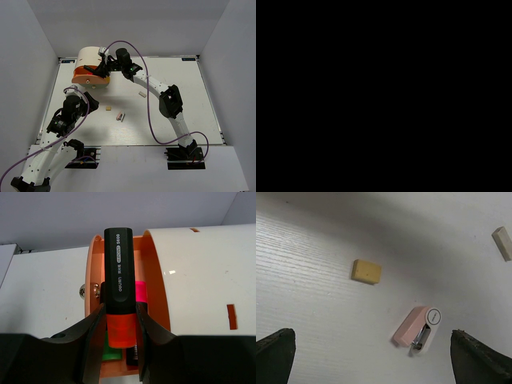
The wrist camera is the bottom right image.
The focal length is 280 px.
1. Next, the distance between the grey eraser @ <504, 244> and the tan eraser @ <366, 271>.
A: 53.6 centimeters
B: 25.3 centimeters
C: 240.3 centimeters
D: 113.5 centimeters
B
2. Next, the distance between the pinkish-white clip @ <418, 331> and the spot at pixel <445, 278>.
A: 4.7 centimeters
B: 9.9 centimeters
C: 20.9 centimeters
B
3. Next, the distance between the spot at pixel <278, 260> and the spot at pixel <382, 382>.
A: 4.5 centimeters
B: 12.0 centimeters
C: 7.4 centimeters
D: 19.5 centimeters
D
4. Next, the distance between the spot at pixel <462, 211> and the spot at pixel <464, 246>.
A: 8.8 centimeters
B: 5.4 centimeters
B
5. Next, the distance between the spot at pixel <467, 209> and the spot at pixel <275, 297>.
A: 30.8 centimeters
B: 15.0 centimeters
A
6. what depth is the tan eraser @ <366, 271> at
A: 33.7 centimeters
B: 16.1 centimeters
A
